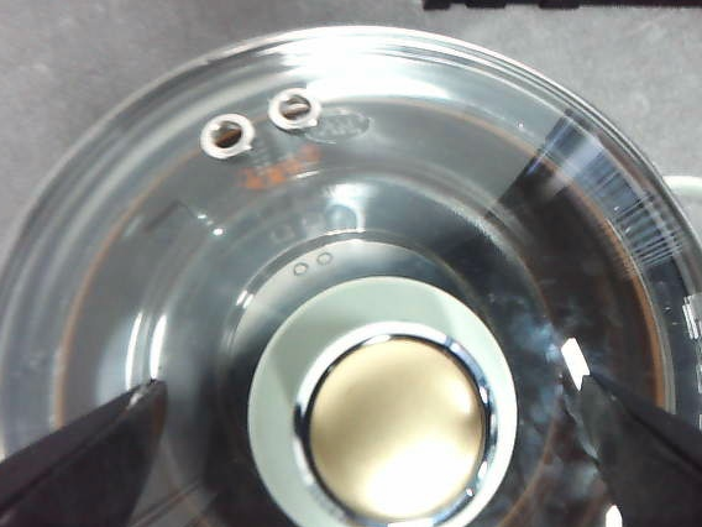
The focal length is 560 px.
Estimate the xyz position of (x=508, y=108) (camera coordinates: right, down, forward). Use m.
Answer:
(0.054, -0.053, 0.189)

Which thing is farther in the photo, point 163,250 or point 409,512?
point 163,250

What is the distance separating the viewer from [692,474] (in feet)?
0.25

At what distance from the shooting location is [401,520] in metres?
0.12

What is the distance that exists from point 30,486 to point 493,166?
0.17 m

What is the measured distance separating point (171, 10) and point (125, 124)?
190 millimetres

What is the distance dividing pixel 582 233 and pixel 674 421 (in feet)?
0.43

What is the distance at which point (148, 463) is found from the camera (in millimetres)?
98

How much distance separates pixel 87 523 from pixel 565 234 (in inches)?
7.32

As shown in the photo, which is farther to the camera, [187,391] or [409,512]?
[187,391]

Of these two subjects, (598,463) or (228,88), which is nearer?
(598,463)

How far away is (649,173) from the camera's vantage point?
0.19 metres

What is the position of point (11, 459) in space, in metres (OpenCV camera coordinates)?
(-0.047, 0.027, 0.081)

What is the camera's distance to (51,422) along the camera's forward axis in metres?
0.18

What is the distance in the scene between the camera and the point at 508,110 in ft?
0.62

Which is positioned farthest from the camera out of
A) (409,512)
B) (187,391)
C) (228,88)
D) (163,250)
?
(187,391)

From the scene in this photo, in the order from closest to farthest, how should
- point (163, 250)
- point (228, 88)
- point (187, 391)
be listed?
point (228, 88) < point (163, 250) < point (187, 391)

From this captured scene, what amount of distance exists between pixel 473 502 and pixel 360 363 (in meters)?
0.05

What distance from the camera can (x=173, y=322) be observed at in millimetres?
216

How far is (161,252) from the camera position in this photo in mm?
197

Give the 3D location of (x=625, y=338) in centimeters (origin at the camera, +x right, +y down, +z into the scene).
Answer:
(10.3, 2.8, 20.6)

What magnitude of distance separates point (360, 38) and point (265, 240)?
3.17 inches

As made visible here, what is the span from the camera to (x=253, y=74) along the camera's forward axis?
0.18 m
